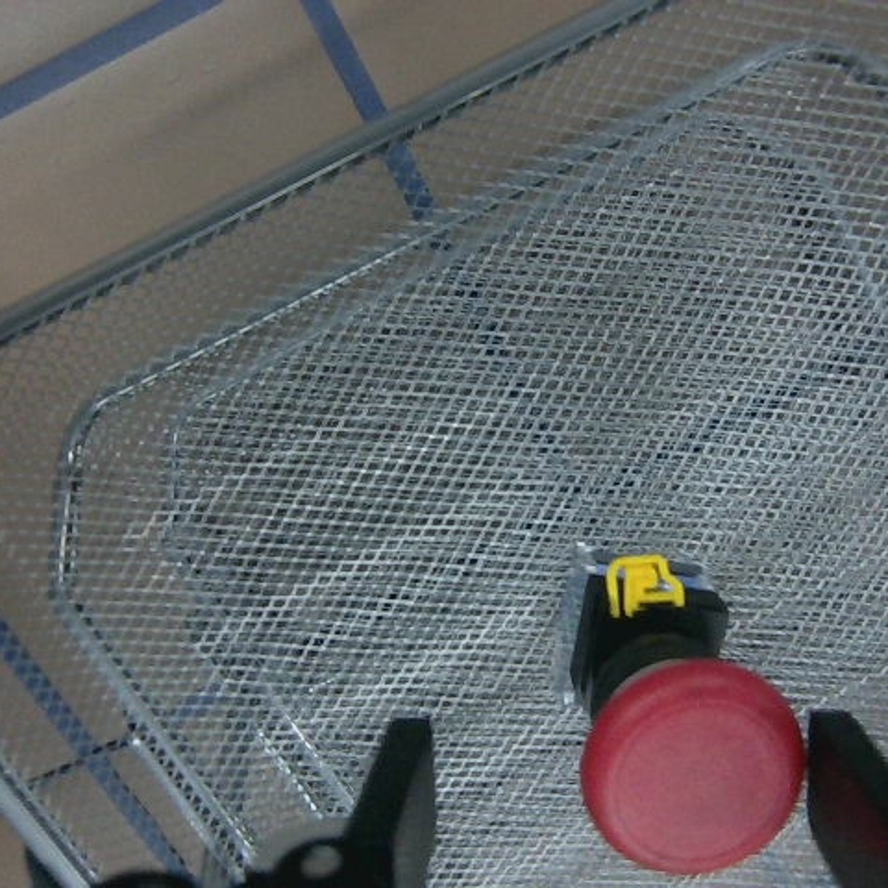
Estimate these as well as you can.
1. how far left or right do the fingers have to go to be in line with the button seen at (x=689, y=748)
Right by 13 mm.
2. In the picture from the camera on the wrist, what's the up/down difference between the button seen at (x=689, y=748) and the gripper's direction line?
Up by 2 mm.
